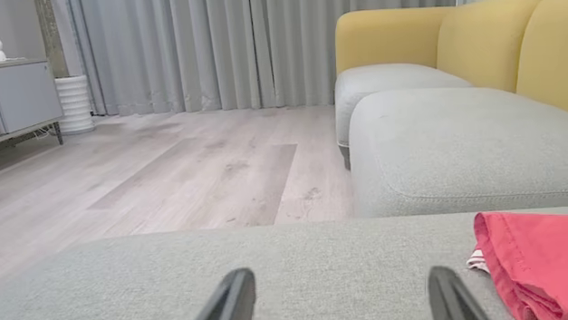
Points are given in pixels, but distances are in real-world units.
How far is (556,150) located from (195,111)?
3.305 m

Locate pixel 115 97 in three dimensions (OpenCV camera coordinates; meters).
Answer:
(-1.334, -0.478, 3.872)

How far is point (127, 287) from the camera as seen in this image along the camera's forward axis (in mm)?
369

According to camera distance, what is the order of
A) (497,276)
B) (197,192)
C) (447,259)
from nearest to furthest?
1. (497,276)
2. (447,259)
3. (197,192)

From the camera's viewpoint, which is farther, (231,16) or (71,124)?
(231,16)

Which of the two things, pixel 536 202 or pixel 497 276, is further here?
pixel 536 202

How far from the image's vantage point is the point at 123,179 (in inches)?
80.27

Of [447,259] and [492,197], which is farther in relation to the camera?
[492,197]

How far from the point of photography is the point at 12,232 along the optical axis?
1543mm

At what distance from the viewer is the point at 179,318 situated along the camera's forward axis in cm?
30.6

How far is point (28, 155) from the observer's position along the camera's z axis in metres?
2.678

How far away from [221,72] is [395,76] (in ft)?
6.525

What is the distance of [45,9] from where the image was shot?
3123mm

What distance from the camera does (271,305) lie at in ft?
1.008

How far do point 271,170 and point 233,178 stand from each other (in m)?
0.175

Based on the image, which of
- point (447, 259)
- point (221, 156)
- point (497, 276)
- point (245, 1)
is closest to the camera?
point (497, 276)

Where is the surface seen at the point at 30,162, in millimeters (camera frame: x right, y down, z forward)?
(-1319, 26, 2501)

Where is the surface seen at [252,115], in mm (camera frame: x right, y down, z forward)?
(-223, -313, 3418)

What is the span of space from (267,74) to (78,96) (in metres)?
1.359

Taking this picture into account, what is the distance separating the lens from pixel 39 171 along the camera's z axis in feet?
7.550

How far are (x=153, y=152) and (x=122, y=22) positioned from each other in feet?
5.423

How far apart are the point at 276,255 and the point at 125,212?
137.2 cm

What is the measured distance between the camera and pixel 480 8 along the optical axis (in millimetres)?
2002
